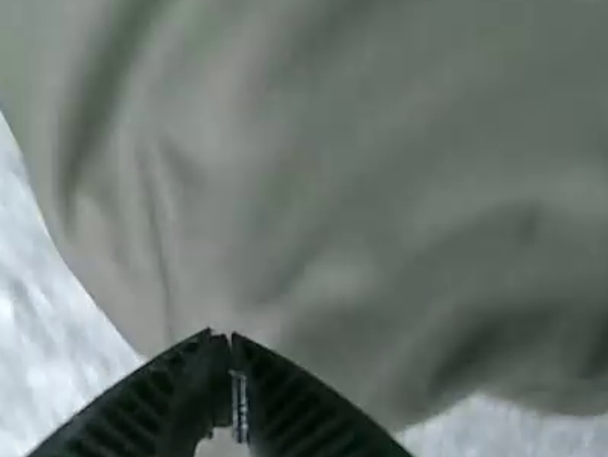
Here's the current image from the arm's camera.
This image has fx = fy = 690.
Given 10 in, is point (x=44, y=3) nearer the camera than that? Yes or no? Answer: Yes.
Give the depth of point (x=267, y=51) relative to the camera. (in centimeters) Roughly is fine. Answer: Maybe 13 cm.
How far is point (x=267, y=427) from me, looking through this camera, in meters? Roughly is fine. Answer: It's roughly 0.11 m from the lens.
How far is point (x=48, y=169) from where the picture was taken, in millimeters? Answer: Somewhere near 148 mm.
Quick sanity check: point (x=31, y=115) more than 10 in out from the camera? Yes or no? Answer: No.
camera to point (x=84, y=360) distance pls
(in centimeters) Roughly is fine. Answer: Looks like 18 cm.
